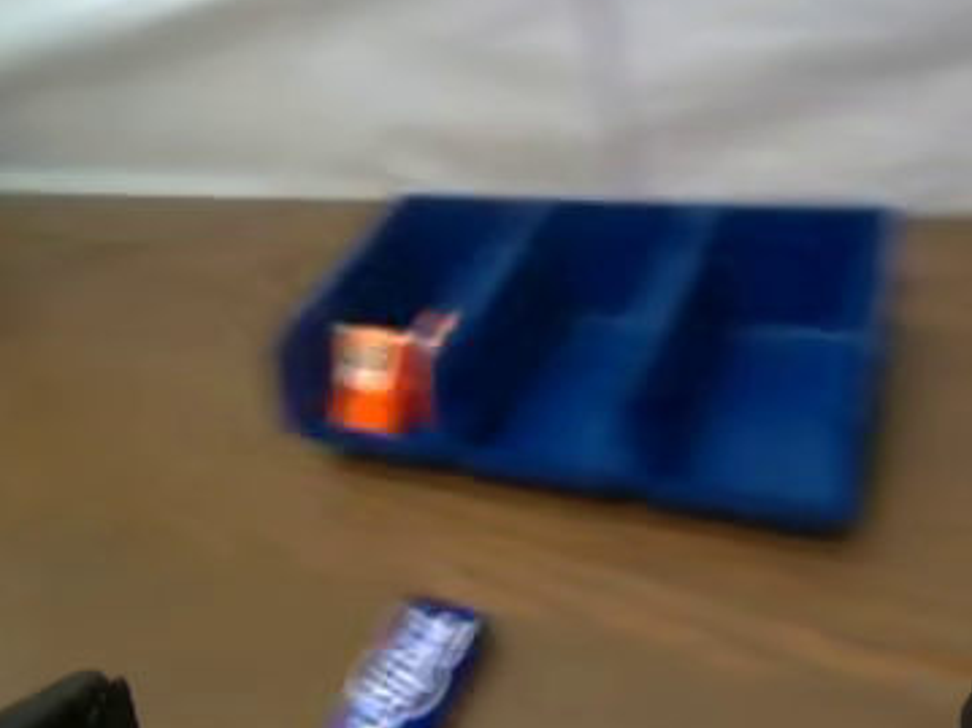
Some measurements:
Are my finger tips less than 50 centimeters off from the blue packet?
yes
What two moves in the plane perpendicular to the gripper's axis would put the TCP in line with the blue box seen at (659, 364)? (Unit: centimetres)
4.3 to the right and 10.8 down
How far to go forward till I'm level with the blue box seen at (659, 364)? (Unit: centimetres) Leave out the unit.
31.1
